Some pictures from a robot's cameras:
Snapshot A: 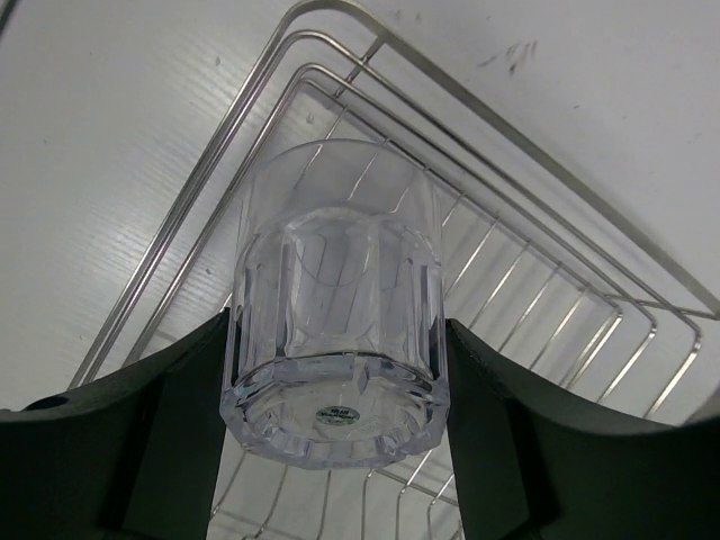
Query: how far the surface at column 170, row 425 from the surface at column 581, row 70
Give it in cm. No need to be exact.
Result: 33 cm
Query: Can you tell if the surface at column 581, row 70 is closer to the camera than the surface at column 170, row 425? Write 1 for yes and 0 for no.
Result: 0
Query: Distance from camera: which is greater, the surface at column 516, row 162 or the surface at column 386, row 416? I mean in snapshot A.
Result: The surface at column 516, row 162
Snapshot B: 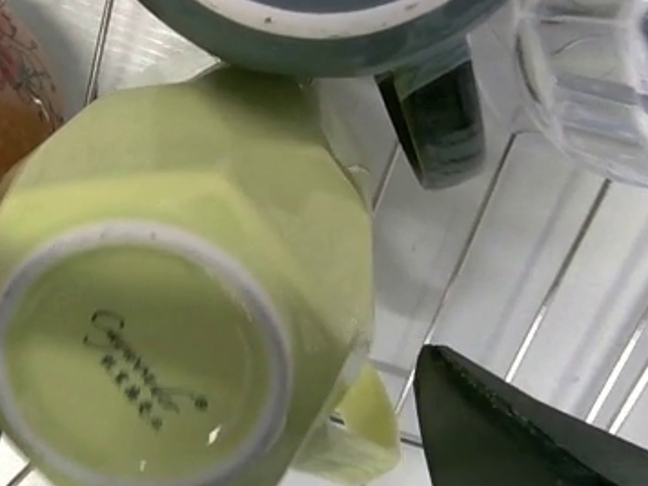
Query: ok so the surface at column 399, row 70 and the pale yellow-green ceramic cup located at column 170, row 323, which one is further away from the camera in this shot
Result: The surface at column 399, row 70
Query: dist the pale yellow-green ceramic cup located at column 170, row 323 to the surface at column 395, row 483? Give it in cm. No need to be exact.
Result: 20 cm
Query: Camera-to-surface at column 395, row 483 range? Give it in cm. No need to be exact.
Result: 28 cm
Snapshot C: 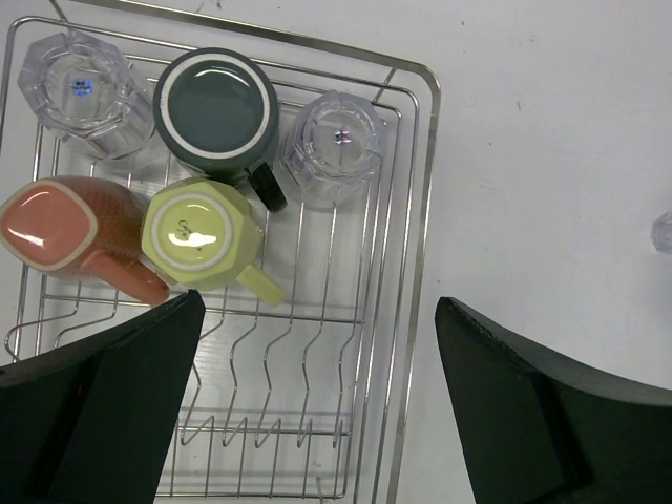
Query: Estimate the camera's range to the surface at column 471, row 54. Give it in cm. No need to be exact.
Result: 43 cm
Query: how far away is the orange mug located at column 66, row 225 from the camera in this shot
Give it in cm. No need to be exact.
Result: 24 cm
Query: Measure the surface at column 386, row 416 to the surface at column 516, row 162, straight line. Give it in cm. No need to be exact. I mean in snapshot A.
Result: 23 cm
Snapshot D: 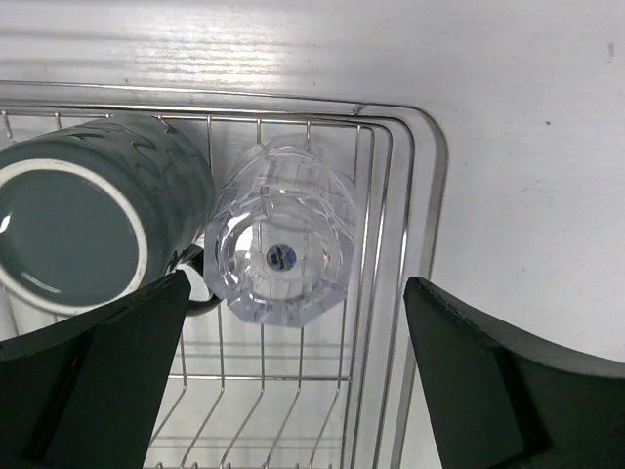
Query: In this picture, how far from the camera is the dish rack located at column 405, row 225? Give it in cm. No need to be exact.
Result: 28 cm
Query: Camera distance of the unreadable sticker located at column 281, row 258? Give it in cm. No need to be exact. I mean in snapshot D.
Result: 16 cm
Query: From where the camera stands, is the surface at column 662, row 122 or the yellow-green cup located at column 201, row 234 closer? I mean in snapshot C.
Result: The yellow-green cup located at column 201, row 234
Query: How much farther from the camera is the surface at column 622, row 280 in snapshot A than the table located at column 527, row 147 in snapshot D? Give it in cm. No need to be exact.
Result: 9 cm
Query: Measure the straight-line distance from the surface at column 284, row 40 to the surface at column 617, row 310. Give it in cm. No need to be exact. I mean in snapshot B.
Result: 19 cm
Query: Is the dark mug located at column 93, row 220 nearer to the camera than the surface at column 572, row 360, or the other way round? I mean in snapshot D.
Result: The surface at column 572, row 360
